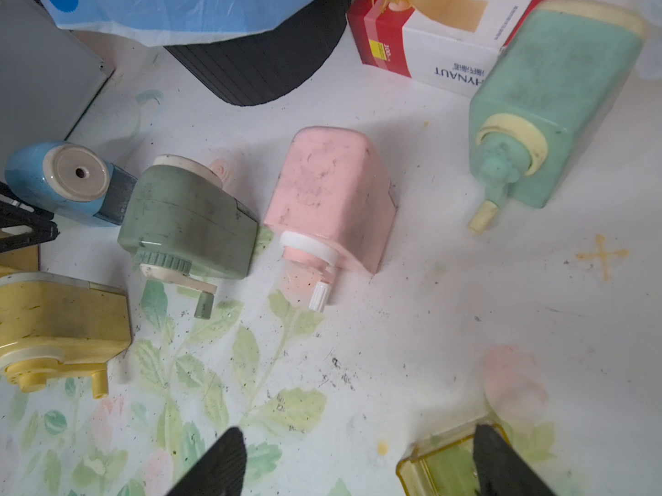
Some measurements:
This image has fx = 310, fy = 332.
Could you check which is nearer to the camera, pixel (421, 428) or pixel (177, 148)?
pixel (421, 428)
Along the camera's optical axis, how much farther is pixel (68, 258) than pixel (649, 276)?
8.9 inches
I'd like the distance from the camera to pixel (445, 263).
8.1 inches
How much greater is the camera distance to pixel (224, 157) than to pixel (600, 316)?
6.5 inches
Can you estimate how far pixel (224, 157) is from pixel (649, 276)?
13.6 inches
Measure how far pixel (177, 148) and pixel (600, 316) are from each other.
15.8 inches
